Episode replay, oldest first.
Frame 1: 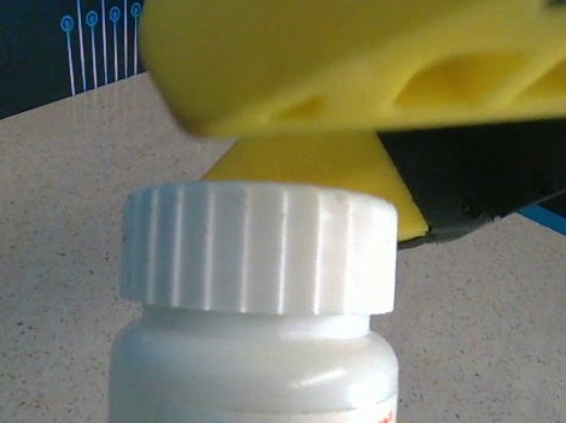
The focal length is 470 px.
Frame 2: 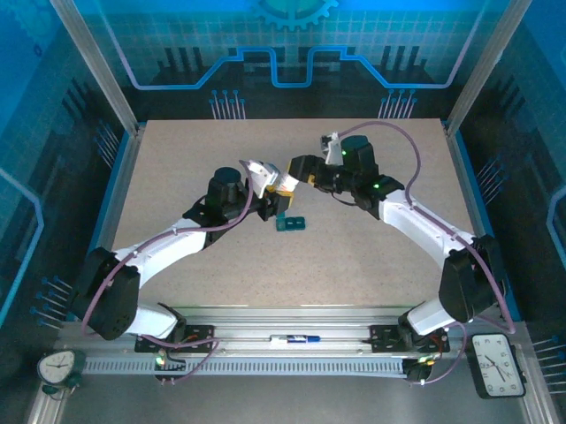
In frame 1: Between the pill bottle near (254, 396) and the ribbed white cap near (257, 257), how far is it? roughly 0.6 inches
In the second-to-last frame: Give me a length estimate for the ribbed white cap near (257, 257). Roughly 1.5 inches.
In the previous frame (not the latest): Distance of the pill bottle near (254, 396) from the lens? 2.0 inches, roughly.
